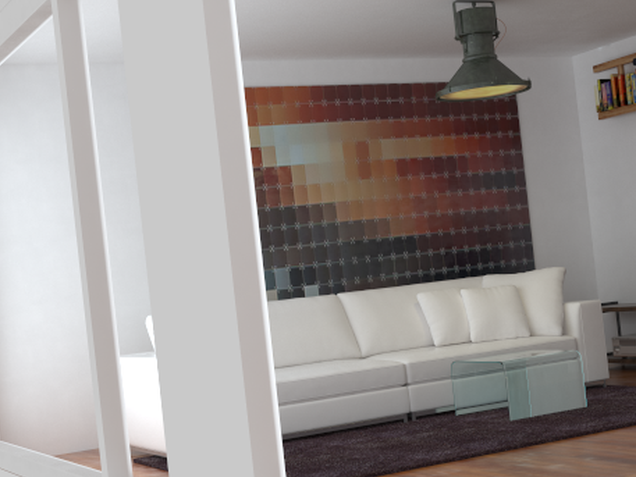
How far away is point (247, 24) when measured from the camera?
7.47 meters

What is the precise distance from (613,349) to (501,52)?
2533mm

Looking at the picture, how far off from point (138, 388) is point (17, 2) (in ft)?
7.42

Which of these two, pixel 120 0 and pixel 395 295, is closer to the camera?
pixel 120 0

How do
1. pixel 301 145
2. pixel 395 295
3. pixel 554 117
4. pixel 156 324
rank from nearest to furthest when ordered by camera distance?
1. pixel 156 324
2. pixel 395 295
3. pixel 301 145
4. pixel 554 117

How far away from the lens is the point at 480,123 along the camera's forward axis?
952cm

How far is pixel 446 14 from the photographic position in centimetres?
780

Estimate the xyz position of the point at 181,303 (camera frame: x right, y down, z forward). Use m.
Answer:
(-0.47, 0.22, 4.22)

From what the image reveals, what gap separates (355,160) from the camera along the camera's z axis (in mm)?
8994

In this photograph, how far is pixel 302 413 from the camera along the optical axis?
707 centimetres

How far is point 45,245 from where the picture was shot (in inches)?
313

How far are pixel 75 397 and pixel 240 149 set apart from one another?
4.50 meters

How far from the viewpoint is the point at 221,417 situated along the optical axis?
398 centimetres

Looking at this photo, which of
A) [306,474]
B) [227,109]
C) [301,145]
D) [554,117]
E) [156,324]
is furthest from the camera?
[554,117]

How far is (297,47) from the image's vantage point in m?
8.38

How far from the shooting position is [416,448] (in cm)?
626

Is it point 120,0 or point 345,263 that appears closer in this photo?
point 120,0

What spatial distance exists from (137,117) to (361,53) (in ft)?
15.0

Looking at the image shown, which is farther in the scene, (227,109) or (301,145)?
(301,145)

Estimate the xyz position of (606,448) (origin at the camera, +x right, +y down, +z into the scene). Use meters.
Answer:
(1.35, 0.98, 5.73)

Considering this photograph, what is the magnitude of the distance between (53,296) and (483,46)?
3.13 metres

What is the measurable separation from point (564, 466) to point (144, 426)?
267cm

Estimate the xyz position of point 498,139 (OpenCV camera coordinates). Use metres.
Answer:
(1.41, -0.77, 9.58)
